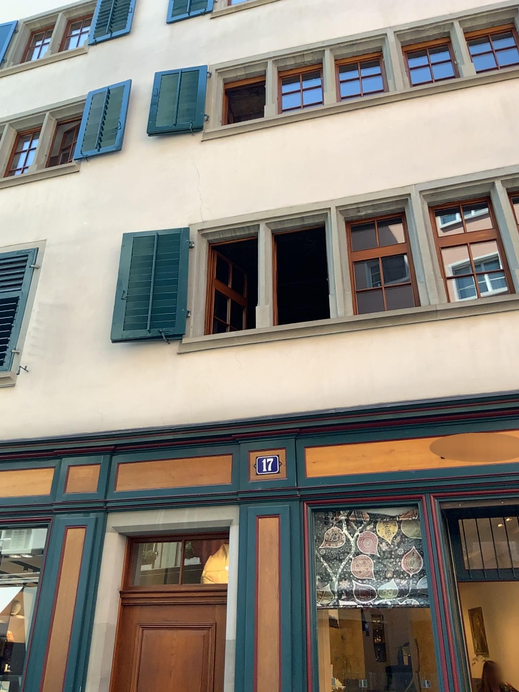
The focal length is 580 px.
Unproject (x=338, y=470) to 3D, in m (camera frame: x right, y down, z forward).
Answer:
(0.62, 1.02, 4.65)

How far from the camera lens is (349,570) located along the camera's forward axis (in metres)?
4.43

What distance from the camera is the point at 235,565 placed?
4574 millimetres

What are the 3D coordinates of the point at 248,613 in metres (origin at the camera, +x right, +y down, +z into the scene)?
(-0.09, 2.03, 4.35)

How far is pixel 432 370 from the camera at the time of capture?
4805mm

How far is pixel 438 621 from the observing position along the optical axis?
399 cm

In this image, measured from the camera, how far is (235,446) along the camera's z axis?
4.93 meters

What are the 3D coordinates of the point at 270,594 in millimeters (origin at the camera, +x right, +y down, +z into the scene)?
(73, 1882, 4344)

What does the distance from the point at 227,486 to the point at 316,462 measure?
0.78 m

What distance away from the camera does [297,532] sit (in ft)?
14.9

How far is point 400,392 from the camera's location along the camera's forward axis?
4.84m

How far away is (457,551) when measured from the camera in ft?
13.8

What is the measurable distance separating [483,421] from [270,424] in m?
1.69

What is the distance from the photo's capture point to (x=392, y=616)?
4.24 metres
